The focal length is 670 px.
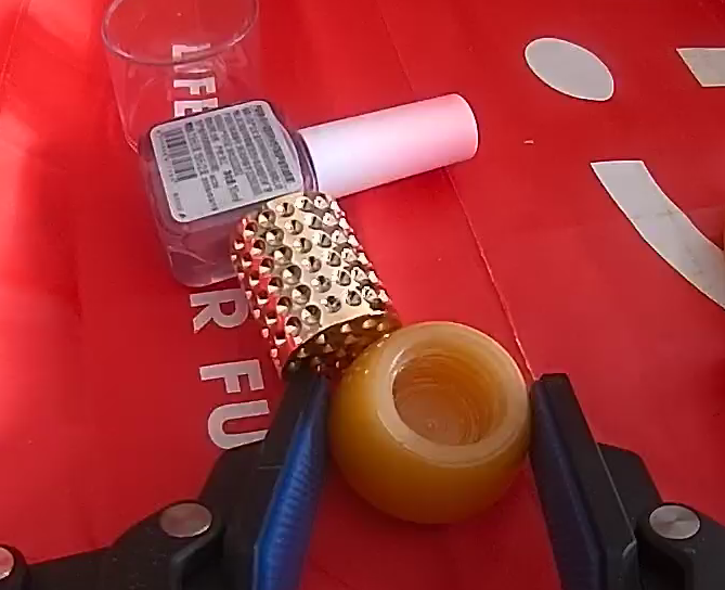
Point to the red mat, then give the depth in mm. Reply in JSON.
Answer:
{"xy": [431, 53], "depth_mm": 193}

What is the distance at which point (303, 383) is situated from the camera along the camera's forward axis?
0.116 metres

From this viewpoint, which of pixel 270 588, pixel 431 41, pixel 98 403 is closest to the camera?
pixel 270 588

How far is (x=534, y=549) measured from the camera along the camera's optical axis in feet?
0.390

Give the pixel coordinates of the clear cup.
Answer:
(180,53)

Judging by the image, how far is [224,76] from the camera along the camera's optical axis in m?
0.145

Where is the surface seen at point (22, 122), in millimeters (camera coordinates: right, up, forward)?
(-84, 40, 145)

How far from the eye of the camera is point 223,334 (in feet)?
0.455

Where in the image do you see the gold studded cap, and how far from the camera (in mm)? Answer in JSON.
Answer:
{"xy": [312, 281], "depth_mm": 123}

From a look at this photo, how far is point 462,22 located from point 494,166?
0.066m

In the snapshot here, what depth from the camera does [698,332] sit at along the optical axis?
0.150 metres

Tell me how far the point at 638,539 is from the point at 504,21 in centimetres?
18.3

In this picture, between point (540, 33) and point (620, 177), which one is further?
point (540, 33)

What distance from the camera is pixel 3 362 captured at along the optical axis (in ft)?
0.383

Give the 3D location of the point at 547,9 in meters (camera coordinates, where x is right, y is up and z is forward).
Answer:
(0.066, 0.102, 0.219)

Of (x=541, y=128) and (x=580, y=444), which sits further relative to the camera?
(x=541, y=128)

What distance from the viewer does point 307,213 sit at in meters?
0.131

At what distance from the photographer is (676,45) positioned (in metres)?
0.222

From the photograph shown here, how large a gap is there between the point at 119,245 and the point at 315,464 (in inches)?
2.80

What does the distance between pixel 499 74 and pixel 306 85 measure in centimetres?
6.0
